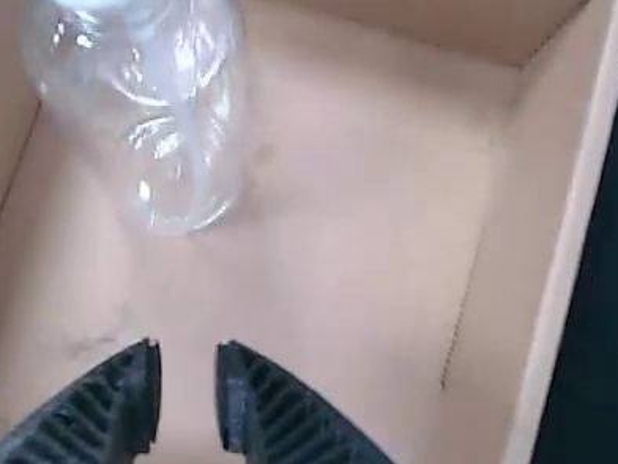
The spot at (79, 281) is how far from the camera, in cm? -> 20.2 cm
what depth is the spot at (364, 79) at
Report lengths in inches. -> 8.7 in
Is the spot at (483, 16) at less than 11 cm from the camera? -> no
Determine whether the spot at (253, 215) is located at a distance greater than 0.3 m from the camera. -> no
